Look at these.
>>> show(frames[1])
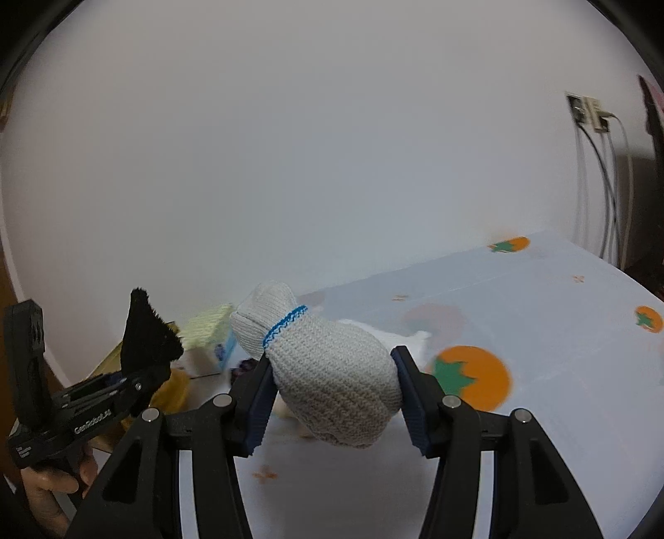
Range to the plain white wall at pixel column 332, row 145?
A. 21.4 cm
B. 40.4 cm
B.

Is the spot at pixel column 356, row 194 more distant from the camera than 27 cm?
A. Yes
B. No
A.

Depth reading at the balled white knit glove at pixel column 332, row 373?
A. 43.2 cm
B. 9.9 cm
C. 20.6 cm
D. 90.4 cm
B.

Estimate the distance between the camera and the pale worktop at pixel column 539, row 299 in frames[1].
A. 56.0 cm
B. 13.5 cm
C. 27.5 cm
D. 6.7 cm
C.

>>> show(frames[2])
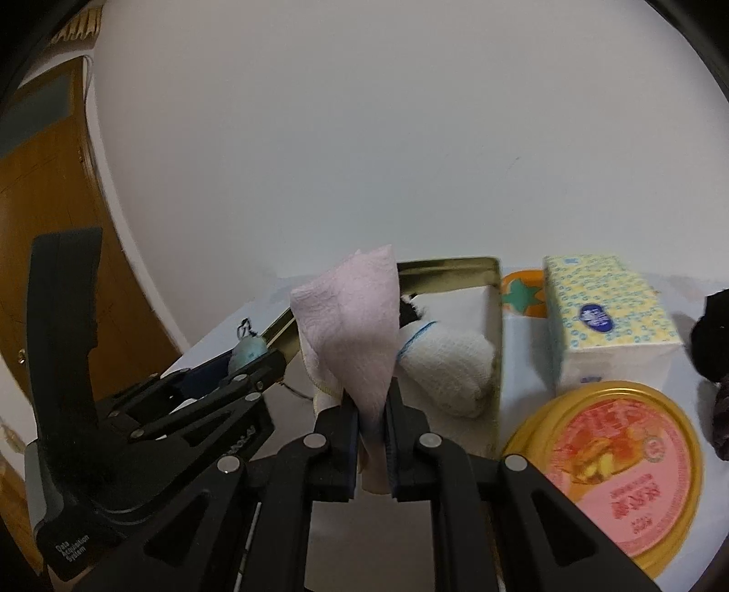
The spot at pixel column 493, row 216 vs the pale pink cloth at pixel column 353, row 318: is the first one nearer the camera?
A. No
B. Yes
A.

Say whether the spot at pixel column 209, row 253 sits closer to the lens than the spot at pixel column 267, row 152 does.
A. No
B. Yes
A.

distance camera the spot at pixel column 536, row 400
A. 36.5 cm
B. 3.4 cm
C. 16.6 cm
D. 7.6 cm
C.

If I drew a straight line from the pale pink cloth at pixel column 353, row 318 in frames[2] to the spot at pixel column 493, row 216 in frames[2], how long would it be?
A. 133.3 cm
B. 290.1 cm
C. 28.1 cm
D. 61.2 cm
C.

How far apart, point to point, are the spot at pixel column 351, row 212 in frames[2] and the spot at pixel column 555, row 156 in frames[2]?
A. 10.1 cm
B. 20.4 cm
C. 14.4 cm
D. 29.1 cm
D.

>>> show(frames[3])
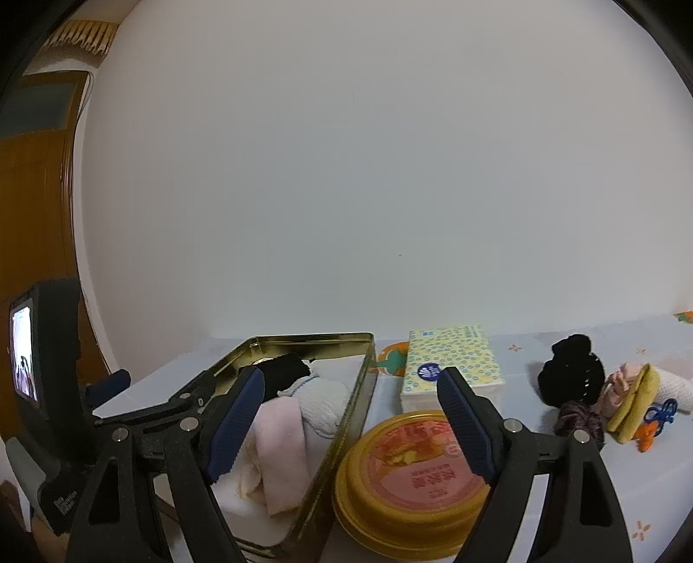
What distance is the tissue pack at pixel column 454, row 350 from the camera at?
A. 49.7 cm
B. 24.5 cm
B.

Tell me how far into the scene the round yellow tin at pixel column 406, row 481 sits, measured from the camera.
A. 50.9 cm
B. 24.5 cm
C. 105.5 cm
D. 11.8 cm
D.

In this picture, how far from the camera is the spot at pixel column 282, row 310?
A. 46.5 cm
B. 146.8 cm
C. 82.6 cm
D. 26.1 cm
A.

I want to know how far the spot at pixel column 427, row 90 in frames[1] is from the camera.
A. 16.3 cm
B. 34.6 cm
B.

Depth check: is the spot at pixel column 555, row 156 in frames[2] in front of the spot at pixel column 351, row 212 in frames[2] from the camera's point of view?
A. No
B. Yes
B.

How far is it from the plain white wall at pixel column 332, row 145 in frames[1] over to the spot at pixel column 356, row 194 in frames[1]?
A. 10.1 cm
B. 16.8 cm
A.

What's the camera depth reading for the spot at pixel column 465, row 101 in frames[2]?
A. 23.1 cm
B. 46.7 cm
A.

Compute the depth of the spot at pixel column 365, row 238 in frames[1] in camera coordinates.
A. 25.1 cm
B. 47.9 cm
B.

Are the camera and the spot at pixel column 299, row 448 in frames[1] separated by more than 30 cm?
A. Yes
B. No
B.

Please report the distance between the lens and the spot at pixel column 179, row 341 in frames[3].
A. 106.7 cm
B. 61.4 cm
B.

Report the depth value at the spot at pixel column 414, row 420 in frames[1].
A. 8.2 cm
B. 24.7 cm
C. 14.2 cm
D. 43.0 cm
A.

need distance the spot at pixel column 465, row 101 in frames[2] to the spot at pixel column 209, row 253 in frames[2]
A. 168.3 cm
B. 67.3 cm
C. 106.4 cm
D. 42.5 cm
B.

